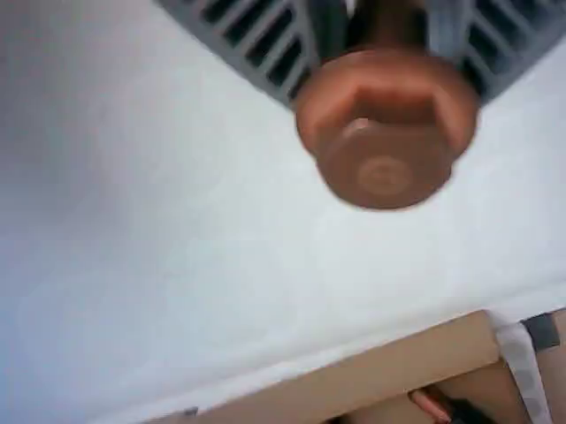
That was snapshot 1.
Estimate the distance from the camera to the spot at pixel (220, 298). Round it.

It's about 32 cm away.

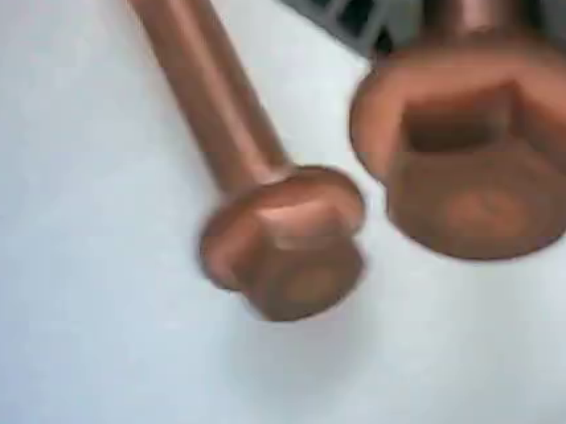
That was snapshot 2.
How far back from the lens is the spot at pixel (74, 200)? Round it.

Depth: 17 cm.

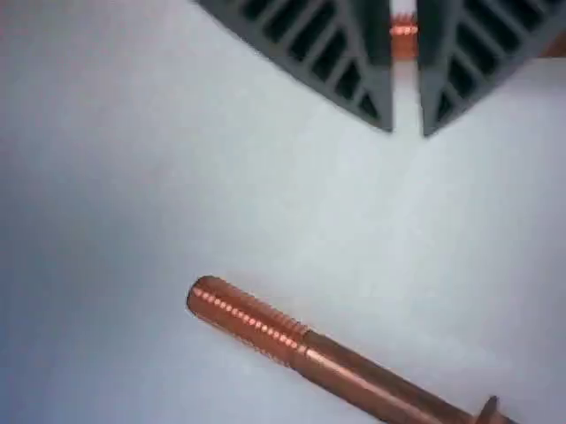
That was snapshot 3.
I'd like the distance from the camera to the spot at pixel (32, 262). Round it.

I'd estimate 17 cm.

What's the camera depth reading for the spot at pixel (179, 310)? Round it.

Around 18 cm.

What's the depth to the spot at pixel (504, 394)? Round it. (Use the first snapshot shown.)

Depth: 30 cm.

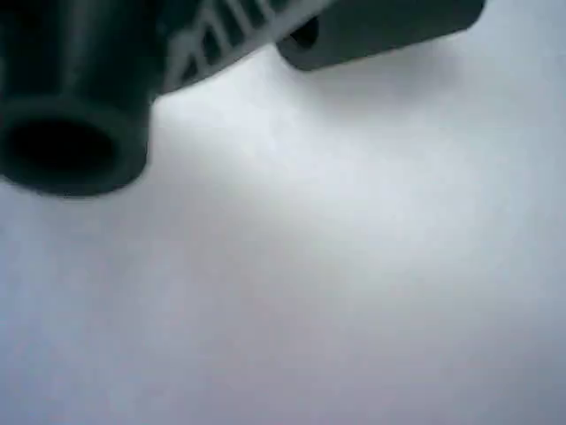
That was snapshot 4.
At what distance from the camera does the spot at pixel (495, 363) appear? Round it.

Looks like 18 cm.

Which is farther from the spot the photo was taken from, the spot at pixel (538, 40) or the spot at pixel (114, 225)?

The spot at pixel (114, 225) lies farther out.

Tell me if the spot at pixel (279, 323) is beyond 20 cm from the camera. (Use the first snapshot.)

yes

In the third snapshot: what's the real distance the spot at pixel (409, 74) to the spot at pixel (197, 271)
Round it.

That's roughly 14 cm.

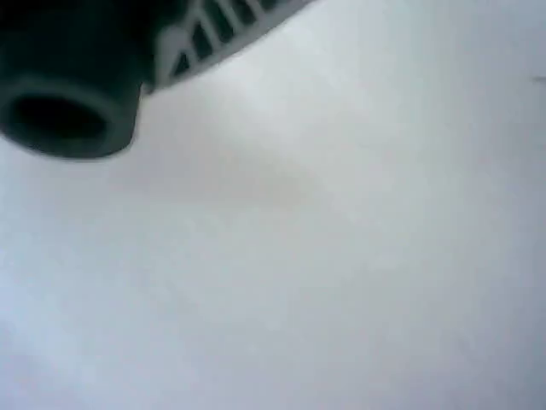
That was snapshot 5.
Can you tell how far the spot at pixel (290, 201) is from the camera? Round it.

Its depth is about 16 cm.

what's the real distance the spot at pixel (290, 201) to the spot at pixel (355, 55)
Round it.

Around 6 cm.

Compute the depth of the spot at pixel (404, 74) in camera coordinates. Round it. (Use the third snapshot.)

About 19 cm.

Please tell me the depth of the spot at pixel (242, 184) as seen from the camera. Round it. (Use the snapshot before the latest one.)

Estimated at 15 cm.

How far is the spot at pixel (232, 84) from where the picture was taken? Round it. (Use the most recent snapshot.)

Its depth is about 13 cm.

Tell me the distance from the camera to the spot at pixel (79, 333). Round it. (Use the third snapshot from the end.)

Around 17 cm.

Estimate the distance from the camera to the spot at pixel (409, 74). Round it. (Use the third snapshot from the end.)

Maybe 19 cm.

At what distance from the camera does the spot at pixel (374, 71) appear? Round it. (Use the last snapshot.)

13 cm.

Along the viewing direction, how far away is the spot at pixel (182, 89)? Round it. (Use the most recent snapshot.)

The depth is 14 cm.

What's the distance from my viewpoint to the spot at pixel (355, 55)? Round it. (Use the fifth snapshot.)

About 13 cm from the camera.

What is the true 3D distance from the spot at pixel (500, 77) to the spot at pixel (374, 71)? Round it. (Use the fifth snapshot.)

4 cm

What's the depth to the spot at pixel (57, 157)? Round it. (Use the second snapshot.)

Approximately 17 cm.

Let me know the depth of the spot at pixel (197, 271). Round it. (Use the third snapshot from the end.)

About 18 cm from the camera.

